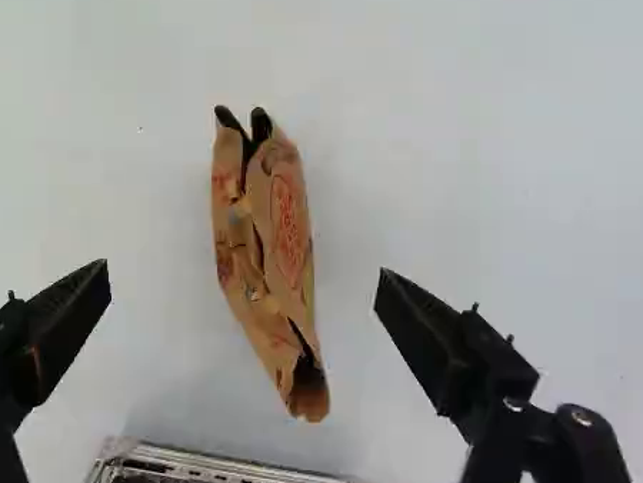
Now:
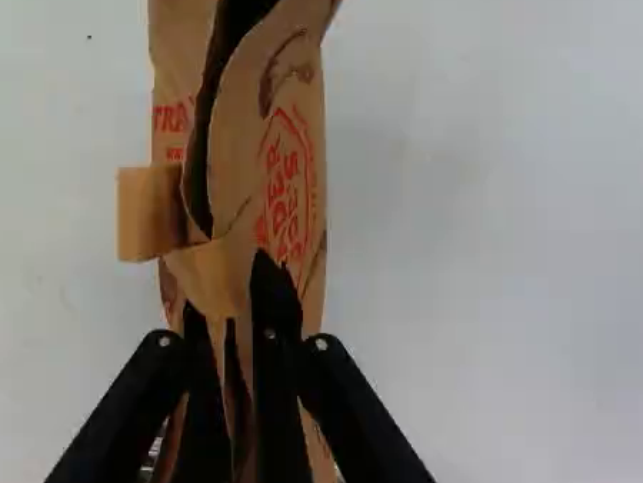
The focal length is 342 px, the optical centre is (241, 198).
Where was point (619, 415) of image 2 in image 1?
hidden
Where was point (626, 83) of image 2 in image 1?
[520, 160]
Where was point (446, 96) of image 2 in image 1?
[389, 170]
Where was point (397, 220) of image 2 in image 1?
[362, 261]
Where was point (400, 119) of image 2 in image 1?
[357, 185]
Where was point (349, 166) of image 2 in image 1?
[322, 219]
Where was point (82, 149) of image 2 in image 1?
[126, 204]
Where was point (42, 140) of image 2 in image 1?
[98, 197]
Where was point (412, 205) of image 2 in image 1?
[372, 249]
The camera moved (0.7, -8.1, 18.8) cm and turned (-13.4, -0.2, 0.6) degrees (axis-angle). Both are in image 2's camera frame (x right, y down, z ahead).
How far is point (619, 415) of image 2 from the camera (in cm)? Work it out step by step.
In image 1: hidden, so can't triangulate
Depth ≈ 66.0 cm
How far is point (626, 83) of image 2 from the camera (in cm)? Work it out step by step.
In image 1: (520, 160)
Lens distortion: too large to triangulate
Depth ≈ 53.6 cm
